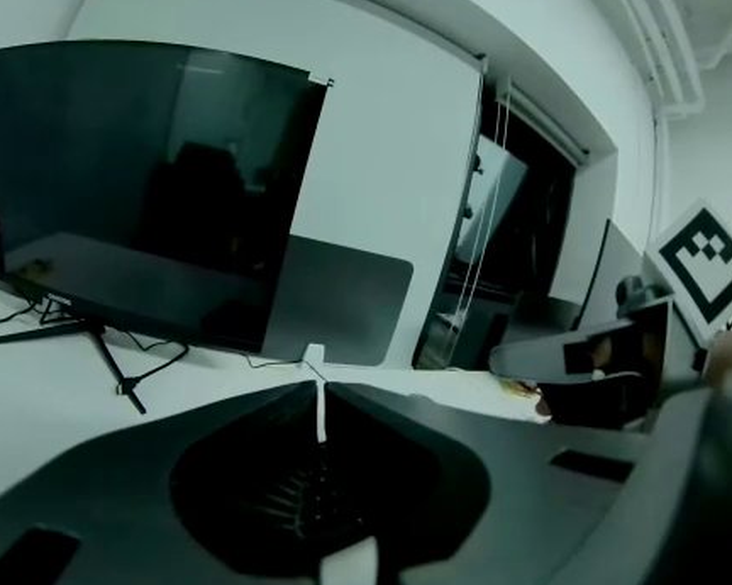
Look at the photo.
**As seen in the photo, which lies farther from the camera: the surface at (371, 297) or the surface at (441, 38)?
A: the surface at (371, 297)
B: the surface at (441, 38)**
B

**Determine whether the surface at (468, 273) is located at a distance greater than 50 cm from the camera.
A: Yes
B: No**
A

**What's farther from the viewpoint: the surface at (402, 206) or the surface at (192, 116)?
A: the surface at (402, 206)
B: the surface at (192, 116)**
A

